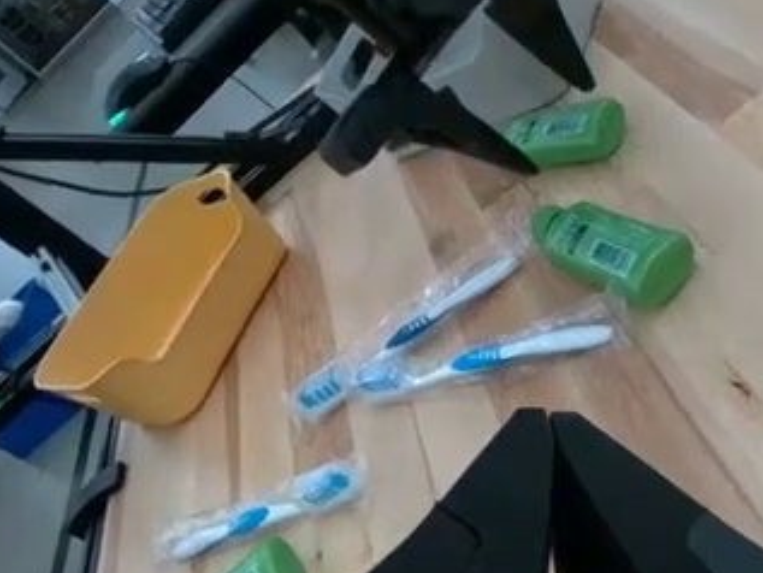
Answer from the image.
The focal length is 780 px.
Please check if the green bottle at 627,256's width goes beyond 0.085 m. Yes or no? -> no
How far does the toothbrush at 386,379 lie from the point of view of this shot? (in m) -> Close to 0.446 m.
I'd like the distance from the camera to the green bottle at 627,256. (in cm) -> 36.1 cm or so.
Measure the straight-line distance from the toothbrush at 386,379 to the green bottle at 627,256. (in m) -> Just about 0.161 m.
